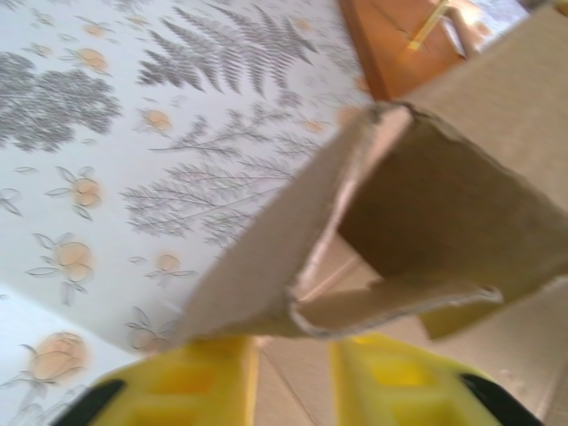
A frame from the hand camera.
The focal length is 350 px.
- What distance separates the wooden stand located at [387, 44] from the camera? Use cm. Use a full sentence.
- The wooden stand located at [387, 44] sits 31.5 cm from the camera.
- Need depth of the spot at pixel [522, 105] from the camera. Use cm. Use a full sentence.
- Along the camera's viewing axis, the spot at pixel [522, 105] is 6.9 cm out.
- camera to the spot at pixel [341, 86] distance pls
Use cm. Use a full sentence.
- The spot at pixel [341, 86] lies at roughly 29.1 cm from the camera.
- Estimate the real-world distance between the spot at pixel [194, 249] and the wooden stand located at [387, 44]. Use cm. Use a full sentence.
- The real-world distance between the spot at pixel [194, 249] and the wooden stand located at [387, 44] is approximately 26.0 cm.
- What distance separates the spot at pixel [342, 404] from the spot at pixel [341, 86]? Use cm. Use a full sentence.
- The estimated distance from the spot at pixel [341, 86] to the spot at pixel [342, 404] is 26.3 cm.
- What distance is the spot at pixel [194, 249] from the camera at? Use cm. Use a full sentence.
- The distance from the camera to the spot at pixel [194, 249] is 18.1 cm.
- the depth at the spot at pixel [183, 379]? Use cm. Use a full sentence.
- The range from the camera to the spot at pixel [183, 379] is 7.3 cm.
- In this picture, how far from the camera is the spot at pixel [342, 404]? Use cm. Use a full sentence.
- Seen from the camera, the spot at pixel [342, 404] lies at a depth of 7.8 cm.
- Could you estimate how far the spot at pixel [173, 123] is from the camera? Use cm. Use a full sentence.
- The spot at pixel [173, 123] appears at a camera distance of 21.3 cm.
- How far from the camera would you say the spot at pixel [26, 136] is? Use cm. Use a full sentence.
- The distance from the camera to the spot at pixel [26, 136] is 17.8 cm.
